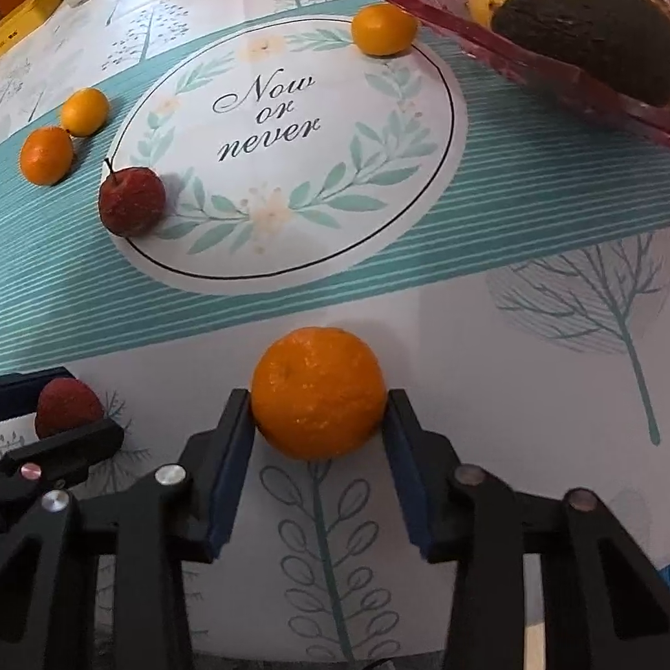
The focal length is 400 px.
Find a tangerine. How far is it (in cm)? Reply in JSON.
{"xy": [317, 383], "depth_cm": 10.4}
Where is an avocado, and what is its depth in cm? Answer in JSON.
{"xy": [583, 33], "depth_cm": 8.6}
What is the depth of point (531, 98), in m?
0.17
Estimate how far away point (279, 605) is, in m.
0.11
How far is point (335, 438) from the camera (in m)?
0.10
